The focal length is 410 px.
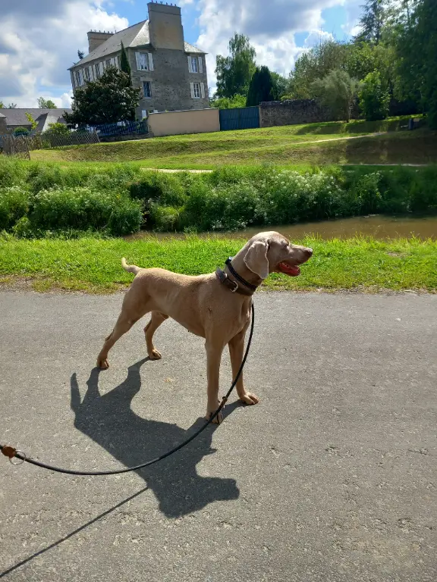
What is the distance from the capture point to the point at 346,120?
38.1 meters

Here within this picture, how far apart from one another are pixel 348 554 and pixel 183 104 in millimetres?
60418

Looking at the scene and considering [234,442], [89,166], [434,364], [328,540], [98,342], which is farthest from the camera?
[89,166]

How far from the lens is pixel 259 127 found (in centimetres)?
4081

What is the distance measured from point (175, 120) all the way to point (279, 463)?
39385mm

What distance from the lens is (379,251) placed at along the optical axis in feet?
27.9

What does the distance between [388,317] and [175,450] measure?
3796mm

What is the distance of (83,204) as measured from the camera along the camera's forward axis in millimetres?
15625

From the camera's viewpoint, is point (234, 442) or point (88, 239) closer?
point (234, 442)

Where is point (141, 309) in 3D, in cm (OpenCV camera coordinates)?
(-76, 18, 407)

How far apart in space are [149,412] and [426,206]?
59.4 feet

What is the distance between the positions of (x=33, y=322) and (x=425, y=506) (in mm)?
5223

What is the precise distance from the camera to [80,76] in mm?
62969

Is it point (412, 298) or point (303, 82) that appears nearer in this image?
point (412, 298)

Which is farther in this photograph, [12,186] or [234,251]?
[12,186]

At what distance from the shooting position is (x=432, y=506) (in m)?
2.73

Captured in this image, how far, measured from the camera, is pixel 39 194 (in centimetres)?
1603

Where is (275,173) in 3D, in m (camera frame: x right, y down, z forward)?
(2.55, -5.32, 18.61)

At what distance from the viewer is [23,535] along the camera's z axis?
262 centimetres

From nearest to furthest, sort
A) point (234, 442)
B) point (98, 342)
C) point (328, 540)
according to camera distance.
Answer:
point (328, 540), point (234, 442), point (98, 342)

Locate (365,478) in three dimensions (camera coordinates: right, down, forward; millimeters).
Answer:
(1060, 1356, 2982)

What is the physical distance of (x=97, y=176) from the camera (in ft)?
59.5

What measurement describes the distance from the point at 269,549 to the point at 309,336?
3014 millimetres
